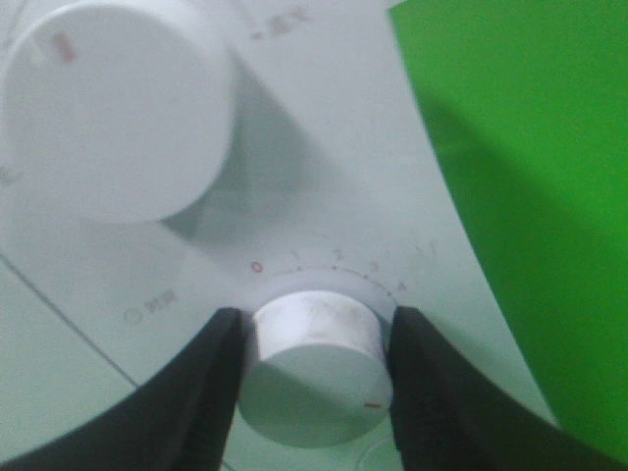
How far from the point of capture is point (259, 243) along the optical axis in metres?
0.12

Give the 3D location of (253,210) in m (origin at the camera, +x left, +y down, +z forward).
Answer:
(0.014, -0.002, 0.113)

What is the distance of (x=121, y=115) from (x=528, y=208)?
285 millimetres

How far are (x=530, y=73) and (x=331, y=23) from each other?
32.1 centimetres

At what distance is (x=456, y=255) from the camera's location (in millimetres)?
120

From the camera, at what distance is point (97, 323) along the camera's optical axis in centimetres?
12.3

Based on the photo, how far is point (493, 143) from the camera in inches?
14.48

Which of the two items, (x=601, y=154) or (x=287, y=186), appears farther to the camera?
(x=601, y=154)

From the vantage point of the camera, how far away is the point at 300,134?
0.11m

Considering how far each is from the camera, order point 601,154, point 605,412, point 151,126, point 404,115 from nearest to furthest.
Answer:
point 151,126 < point 404,115 < point 605,412 < point 601,154

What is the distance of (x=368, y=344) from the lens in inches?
4.32

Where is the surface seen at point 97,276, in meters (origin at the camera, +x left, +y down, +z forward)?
(0.052, 0.014, 0.118)

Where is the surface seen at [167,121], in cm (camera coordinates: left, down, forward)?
(2.5, -1.6, 8.2)

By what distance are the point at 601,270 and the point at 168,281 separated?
0.22 metres

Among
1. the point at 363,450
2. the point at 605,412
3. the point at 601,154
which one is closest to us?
the point at 363,450

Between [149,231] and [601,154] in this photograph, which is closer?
[149,231]

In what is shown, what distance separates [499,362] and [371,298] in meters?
0.04

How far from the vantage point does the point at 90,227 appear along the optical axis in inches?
4.42

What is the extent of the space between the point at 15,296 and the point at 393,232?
3.62 inches

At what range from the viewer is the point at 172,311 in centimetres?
12.2

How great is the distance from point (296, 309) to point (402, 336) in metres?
0.03

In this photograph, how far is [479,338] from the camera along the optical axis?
13.2 cm

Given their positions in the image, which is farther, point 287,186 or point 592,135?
point 592,135
